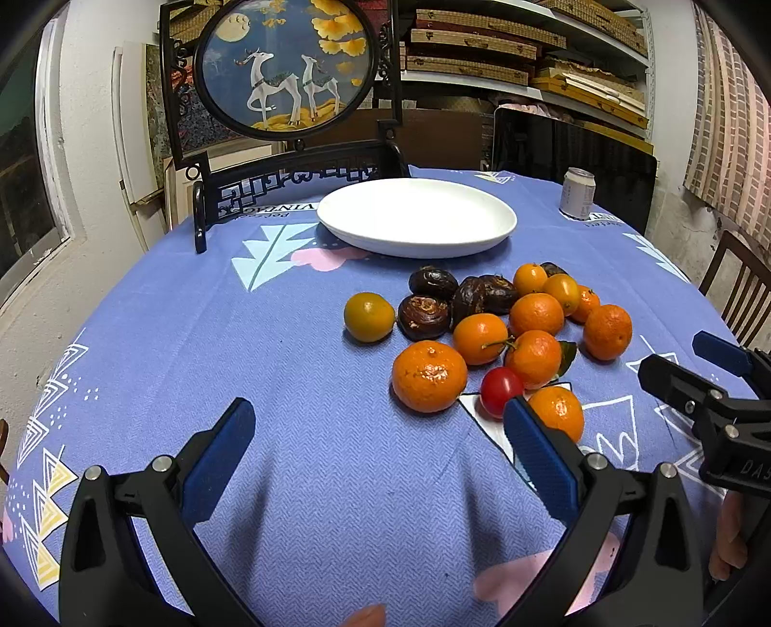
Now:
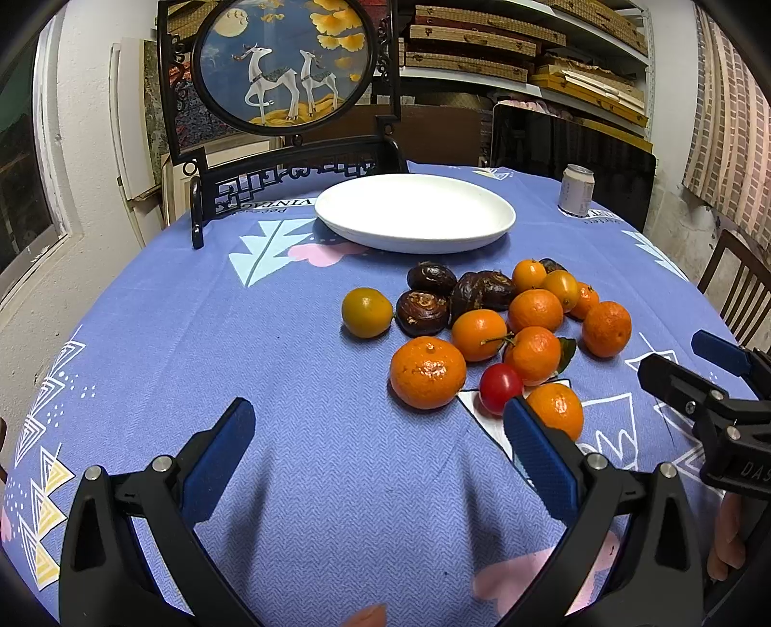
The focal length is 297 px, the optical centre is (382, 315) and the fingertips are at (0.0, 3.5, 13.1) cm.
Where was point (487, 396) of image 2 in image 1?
[488, 399]
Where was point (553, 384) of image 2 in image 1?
[554, 387]
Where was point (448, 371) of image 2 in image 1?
[449, 375]
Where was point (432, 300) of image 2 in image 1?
[434, 304]
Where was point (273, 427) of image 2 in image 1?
[276, 430]
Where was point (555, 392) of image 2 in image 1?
[555, 395]
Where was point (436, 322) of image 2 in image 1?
[437, 327]
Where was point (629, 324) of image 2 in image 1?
[630, 327]
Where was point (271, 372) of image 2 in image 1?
[273, 375]
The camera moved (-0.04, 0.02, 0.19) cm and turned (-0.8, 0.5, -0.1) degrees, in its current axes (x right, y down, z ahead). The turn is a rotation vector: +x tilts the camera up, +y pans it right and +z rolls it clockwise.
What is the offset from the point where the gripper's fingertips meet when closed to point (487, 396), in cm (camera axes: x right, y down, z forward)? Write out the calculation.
In image 1: (488, 399)
Lens distortion: small
Corrected for the turn = (488, 399) rotated by (0.8, -0.5, 0.1) degrees = (485, 394)
Shift in x = 485 - 487 = -2 px, too small to triangulate
Estimated depth ≈ 16.1 cm
Right of the camera ≈ 6.1 cm
Down from the camera ≈ 4.7 cm
Offset = (right, down, depth) - fingertips = (6.1, 4.7, 16.1) - (0.0, 3.5, 13.1) = (6.1, 1.2, 3.0) cm
Between the fingers? no
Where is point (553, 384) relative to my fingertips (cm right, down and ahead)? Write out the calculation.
In image 1: (554, 387)
Lens distortion: too large to triangulate
Estimated depth ≈ 14.5 cm
Right of the camera ≈ 9.7 cm
Down from the camera ≈ 4.0 cm
Offset = (right, down, depth) - fingertips = (9.7, 4.0, 14.5) - (0.0, 3.5, 13.1) = (9.7, 0.5, 1.4) cm
Between the fingers? no
